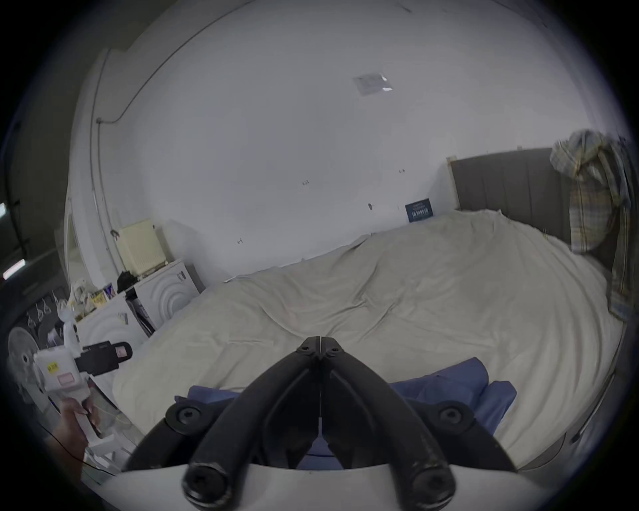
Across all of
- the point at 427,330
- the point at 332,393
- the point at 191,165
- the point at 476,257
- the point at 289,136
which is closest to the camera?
the point at 332,393

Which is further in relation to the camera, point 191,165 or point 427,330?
point 191,165

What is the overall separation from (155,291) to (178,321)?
1.338 ft

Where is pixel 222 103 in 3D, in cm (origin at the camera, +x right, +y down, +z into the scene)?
(-74.9, -117.2, 101.7)

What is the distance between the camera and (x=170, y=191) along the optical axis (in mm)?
1329

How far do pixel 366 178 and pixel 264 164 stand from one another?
2.248 ft

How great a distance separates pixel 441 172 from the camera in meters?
1.00

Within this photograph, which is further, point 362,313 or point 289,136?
point 289,136

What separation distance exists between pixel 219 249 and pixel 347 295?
4.154 ft

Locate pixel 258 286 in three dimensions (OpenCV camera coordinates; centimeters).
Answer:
(-33.4, 16.6, 98.9)

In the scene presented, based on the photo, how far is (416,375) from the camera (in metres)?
0.27

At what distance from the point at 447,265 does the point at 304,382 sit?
593mm

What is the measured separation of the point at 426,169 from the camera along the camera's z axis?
101.7 cm

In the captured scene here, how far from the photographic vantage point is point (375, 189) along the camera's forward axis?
3.675 feet

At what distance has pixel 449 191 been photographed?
1.03 m

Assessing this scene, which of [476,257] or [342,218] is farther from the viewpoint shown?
[342,218]

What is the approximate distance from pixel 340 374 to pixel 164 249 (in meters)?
2.21

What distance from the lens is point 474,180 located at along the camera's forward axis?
2.310ft

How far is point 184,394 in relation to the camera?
347mm

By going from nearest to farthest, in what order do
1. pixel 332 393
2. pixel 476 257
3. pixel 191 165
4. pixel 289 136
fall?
1. pixel 332 393
2. pixel 476 257
3. pixel 289 136
4. pixel 191 165

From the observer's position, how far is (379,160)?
3.465 feet

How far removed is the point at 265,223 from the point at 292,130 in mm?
673

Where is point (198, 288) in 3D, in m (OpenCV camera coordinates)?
(-1.207, 0.328, 1.627)
